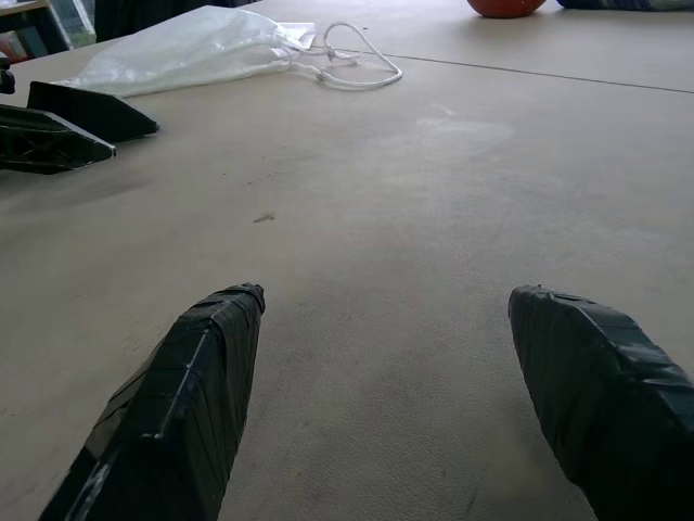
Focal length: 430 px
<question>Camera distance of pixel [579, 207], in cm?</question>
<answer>About 15.8 centimeters</answer>
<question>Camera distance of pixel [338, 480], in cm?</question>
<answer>About 9.3 centimeters</answer>
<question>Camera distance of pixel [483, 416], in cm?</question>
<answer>About 10.0 centimeters</answer>
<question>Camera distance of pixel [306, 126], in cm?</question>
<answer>About 25.5 centimeters</answer>
